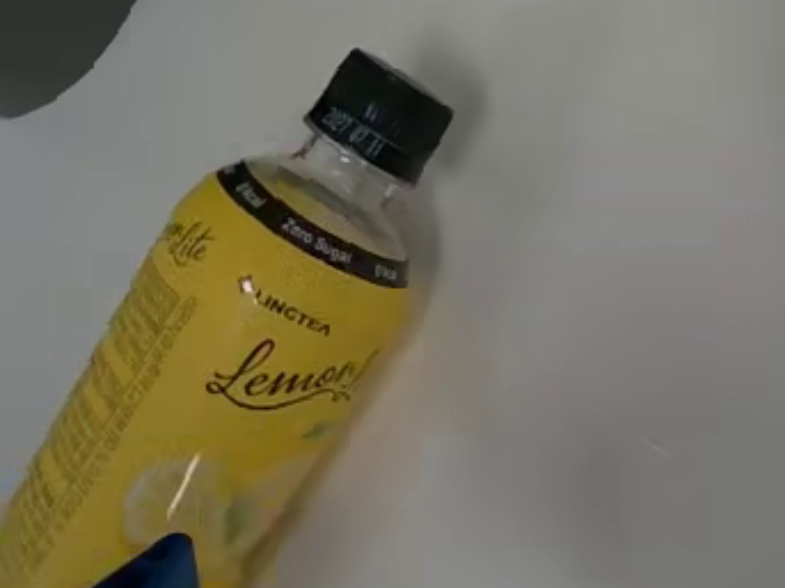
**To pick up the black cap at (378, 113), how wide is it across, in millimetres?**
~21 mm

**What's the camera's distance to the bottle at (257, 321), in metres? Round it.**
~0.20 m

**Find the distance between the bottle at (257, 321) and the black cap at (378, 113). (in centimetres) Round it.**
~6 cm

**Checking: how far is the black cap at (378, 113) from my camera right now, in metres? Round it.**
~0.21 m

